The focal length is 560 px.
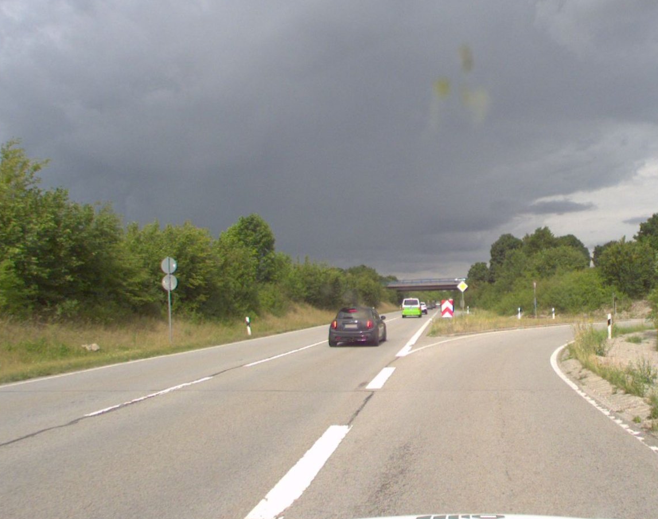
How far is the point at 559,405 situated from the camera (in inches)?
285

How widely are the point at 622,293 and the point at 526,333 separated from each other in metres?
25.0

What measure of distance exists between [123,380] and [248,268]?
27910 millimetres

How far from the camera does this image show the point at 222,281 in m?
37.2

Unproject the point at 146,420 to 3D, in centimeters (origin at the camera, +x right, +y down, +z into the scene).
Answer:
(-231, 215, 799)

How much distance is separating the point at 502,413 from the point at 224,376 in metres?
6.95

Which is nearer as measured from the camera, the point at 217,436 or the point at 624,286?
the point at 217,436

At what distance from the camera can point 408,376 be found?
11.1 meters

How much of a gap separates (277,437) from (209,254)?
88.8 ft

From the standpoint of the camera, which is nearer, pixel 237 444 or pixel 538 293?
pixel 237 444

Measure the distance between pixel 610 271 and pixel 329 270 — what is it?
3343 cm

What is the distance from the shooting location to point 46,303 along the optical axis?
22.6m

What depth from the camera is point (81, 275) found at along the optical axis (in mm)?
25516

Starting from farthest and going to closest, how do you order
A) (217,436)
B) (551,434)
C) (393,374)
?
(393,374) → (217,436) → (551,434)

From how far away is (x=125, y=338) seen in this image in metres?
24.3

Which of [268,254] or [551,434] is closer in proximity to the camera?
[551,434]

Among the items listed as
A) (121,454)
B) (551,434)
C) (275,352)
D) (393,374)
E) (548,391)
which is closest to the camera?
(551,434)

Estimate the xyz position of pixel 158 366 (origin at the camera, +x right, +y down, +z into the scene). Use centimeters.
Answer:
(-391, 263, 1459)

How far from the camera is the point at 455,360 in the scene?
549 inches

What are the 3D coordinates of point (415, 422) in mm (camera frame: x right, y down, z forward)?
(1093, 2003, 6716)

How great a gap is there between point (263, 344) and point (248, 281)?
62.4ft

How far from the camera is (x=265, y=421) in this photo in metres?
7.36

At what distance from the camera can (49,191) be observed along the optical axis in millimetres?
24334
